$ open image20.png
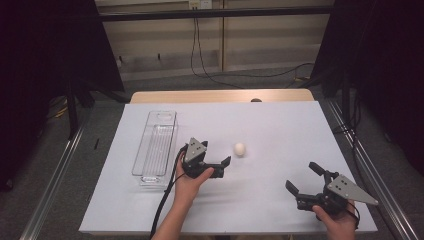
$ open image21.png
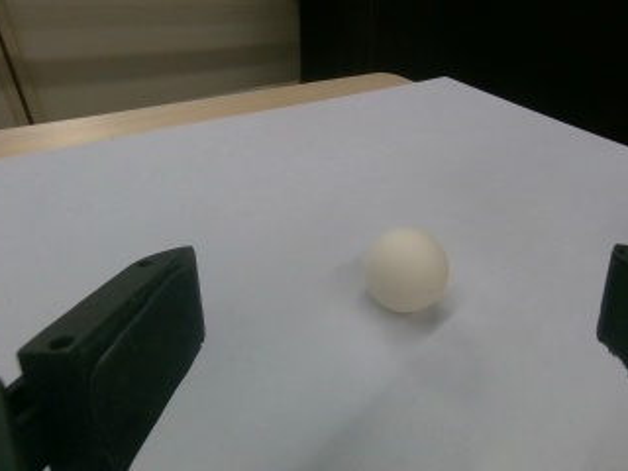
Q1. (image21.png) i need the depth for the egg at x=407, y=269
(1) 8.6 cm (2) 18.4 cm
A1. 2

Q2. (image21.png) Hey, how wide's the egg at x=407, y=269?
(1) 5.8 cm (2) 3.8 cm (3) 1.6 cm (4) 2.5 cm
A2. 2

